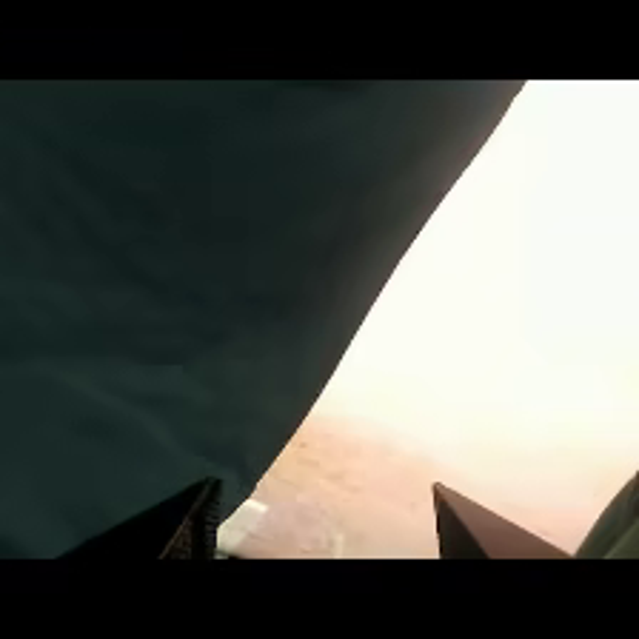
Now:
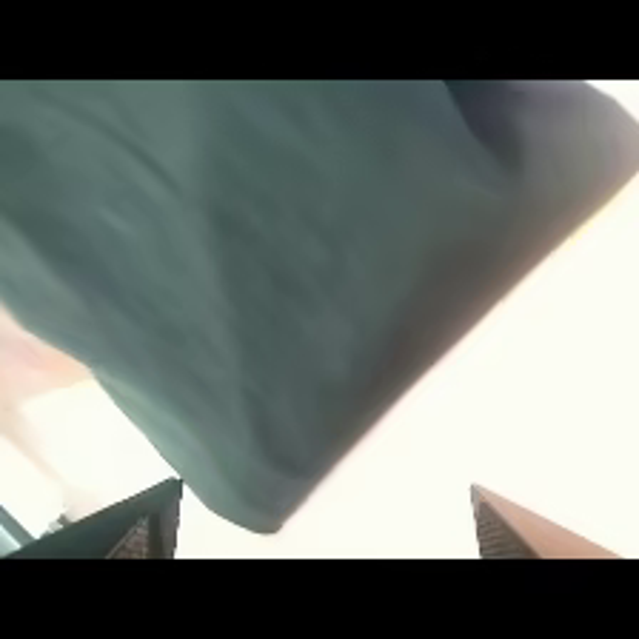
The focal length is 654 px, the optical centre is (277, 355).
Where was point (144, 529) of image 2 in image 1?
on the gripper
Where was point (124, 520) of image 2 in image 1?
on the gripper
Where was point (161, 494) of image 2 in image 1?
on the gripper
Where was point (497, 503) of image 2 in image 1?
on the gripper
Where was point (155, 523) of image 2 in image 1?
on the gripper
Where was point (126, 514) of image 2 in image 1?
on the gripper
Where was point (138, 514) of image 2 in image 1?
on the gripper
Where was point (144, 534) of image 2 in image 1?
on the gripper
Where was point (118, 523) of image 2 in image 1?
on the gripper
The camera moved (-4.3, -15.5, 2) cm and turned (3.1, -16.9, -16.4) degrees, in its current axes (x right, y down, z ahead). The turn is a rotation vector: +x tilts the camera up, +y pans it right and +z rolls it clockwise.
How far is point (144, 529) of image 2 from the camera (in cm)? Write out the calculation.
Match in image 1: it moves with the camera, so can't triangulate
Depth by eye ≈ 13.7 cm
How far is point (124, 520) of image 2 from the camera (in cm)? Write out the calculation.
Match in image 1: it moves with the camera, so can't triangulate
Depth by eye ≈ 13.3 cm
